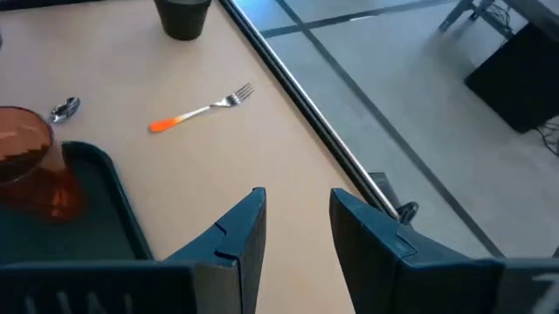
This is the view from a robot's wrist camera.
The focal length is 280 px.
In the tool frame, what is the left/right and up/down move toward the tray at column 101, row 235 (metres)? left 0.257 metres and down 0.183 metres
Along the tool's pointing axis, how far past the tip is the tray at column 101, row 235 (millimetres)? 230 millimetres
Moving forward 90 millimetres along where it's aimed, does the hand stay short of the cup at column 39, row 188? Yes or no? yes
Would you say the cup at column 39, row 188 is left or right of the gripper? left
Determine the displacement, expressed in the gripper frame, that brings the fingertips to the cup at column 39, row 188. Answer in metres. left 0.255 metres, down 0.074 metres and forward 0.160 metres
